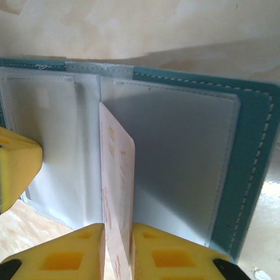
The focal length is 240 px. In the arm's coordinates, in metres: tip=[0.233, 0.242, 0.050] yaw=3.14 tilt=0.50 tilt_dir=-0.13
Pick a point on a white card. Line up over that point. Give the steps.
White card: at (117, 167)
Spot straight below the gripper: (149, 190)
Gap right in the picture ~ -0.007 m
Gap up in the picture ~ 0.022 m
Picture right, in the arm's axes = (cos(yaw), sin(yaw)) = (cos(3.14), sin(3.14)) = (-1.000, 0.002)
Picture up, in the arm's axes = (-sin(yaw), cos(yaw)) = (-0.002, -1.000)
Move = gap right * picture right + gap up * picture up = -0.007 * (-1.000, 0.002) + 0.022 * (-0.002, -1.000) = (0.007, -0.022) m
New position = tip + move = (0.233, 0.242) + (0.007, -0.022) = (0.240, 0.220) m
Distance to move = sqrt(0.007**2 + (-0.022)**2) = 0.023 m
Lined up before moving (within 0.02 m)? 0.023 >= 0.02, so no
